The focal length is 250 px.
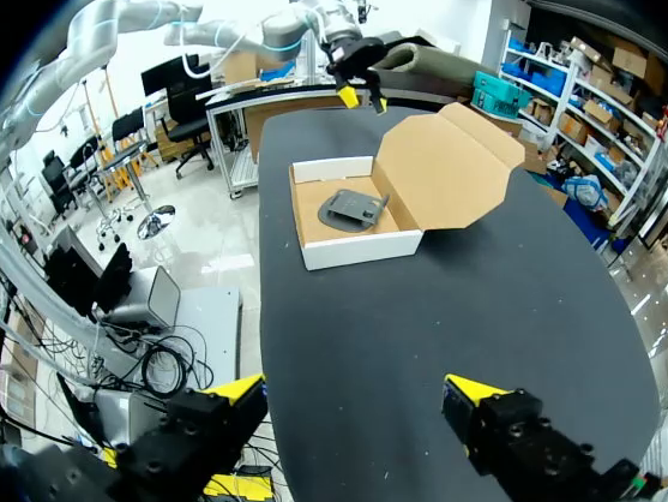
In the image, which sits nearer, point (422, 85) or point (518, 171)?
point (518, 171)

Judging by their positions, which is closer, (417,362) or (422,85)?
(417,362)

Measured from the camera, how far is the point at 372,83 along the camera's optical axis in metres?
0.438

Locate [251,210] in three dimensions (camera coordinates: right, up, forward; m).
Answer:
(-0.549, 0.275, 1.602)

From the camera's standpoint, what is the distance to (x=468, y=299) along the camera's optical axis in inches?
10.94

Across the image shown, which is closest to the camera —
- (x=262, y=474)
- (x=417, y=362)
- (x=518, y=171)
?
(x=417, y=362)

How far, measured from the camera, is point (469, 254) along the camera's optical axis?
1.079 ft

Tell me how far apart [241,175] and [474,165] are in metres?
1.703

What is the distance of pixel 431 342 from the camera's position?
0.243 meters

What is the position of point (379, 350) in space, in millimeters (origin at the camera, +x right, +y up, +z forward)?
(46, -101, 240)

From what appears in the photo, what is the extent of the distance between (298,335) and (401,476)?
17.8 cm

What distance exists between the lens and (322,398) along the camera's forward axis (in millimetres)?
209

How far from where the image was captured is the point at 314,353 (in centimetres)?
23.9

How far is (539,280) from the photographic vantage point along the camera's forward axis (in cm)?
29.6

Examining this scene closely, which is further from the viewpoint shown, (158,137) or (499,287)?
(158,137)

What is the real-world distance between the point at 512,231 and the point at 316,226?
0.343m

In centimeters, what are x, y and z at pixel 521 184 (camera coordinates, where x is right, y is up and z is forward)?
(46.5, 18.7, 49.5)

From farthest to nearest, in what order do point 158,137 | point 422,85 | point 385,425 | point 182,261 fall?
point 158,137, point 422,85, point 182,261, point 385,425

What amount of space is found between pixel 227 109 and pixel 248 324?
1.182m

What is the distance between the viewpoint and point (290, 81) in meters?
1.264

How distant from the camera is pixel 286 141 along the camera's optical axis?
57.5cm

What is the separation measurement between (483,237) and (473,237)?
23mm

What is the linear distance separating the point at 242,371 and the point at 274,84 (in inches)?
59.93
